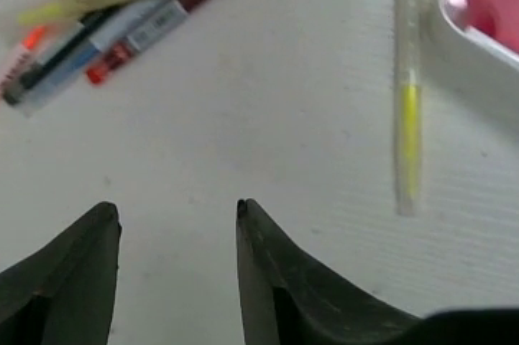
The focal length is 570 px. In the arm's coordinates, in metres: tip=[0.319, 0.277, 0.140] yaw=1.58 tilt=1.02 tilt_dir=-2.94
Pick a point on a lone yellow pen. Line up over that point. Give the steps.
Lone yellow pen: at (409, 33)
Where the gripper would land: (265, 209)
Error right in the picture ≈ 0.065 m
Error up in the picture ≈ 0.072 m
Picture right, in the arm's axes = (cos(yaw), sin(yaw)) = (cos(1.58), sin(1.58)) = (-0.009, 1.000)
Picture up, in the arm's axes = (-sin(yaw), cos(yaw)) = (-1.000, -0.009)
Move = error right × picture right + error up × picture up = 0.065 × (-0.009, 1.000) + 0.072 × (-1.000, -0.009) = (-0.073, 0.064) m
Target = tip + move = (0.319, 0.277) + (-0.073, 0.064) = (0.246, 0.341) m
Length of the move = √((-0.073)² + 0.064²) = 0.097 m
Lined up before moving (within 0.02 m)? 0.097 ≥ 0.02, so no
